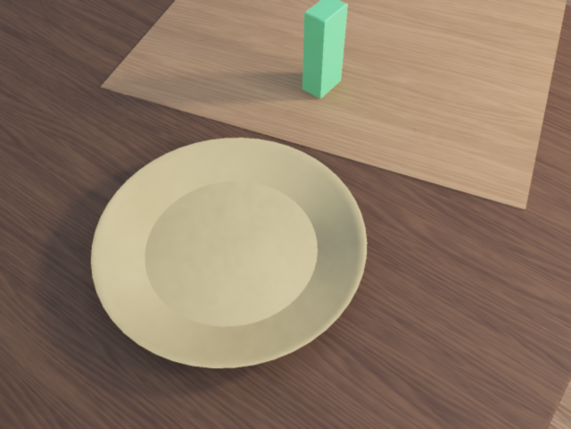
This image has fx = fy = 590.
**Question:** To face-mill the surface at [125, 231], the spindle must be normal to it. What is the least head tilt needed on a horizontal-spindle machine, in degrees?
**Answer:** 67

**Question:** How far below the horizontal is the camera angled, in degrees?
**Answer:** 54

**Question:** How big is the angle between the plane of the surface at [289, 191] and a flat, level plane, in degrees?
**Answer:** 21

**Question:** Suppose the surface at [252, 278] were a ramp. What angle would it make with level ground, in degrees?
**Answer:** 0

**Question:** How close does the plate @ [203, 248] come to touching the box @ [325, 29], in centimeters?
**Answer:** 7.0

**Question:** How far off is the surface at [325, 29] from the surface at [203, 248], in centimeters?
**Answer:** 17.9

